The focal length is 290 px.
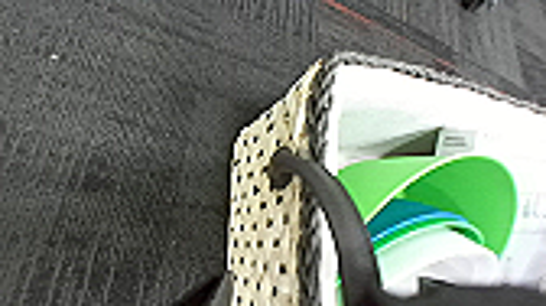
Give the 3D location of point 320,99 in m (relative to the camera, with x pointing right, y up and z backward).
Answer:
(0.031, 0.037, -0.177)

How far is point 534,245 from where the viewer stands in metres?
0.334

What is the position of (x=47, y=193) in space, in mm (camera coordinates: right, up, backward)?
(-185, -27, -241)

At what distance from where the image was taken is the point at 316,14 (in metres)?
0.454

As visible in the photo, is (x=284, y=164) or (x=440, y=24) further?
(x=440, y=24)

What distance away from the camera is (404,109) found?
10.22 inches

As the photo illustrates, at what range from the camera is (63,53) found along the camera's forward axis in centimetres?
27.5

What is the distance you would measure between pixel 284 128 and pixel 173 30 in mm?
213

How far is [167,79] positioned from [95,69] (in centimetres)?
6.7

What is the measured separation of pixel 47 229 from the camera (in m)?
0.235

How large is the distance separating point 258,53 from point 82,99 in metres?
0.212

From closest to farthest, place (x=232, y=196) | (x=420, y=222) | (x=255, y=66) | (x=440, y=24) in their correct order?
(x=420, y=222), (x=232, y=196), (x=255, y=66), (x=440, y=24)

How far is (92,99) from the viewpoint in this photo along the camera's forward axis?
27.6cm

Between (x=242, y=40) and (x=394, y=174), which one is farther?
(x=242, y=40)

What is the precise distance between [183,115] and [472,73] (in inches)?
25.29

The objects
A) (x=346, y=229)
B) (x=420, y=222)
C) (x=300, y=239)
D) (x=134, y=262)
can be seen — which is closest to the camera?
(x=346, y=229)

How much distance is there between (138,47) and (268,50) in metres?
0.162

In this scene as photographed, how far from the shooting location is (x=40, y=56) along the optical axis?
0.265 meters

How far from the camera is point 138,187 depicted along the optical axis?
0.901 feet

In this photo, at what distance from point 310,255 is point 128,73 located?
0.262 metres

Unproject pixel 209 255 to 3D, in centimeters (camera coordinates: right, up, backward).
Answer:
(-5.9, -9.3, -28.8)

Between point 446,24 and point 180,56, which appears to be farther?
point 446,24

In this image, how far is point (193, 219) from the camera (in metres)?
0.290
